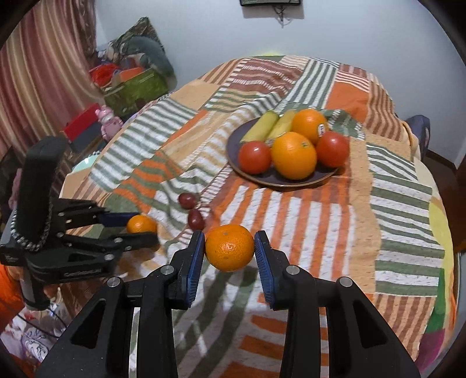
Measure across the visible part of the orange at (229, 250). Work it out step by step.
Physical span: about 3.1 cm
Opposite edges: (229, 224), (229, 271)
Apparent span = 271 - 224 = 47 px
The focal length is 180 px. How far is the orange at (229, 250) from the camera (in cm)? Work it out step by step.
Distance from the camera = focal length * physical span / apparent span = 180 * 3.1 / 47 = 11.9 cm
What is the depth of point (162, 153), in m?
0.306
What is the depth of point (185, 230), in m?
0.209
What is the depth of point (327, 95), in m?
0.367
